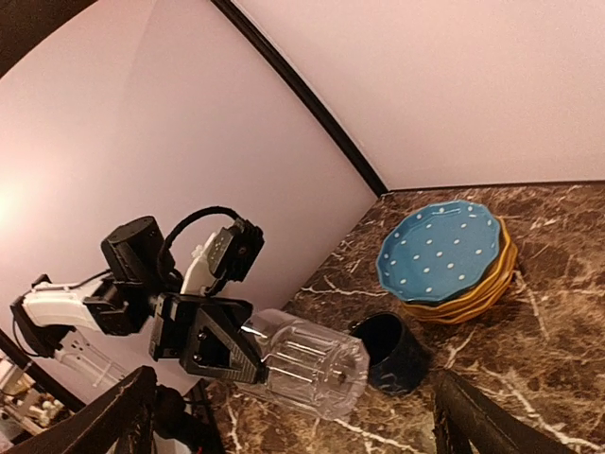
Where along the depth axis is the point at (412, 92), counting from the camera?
0.577 meters.
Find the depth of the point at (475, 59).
0.418 meters.
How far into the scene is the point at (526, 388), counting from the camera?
0.257 meters.
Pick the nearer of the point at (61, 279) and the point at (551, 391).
The point at (551, 391).
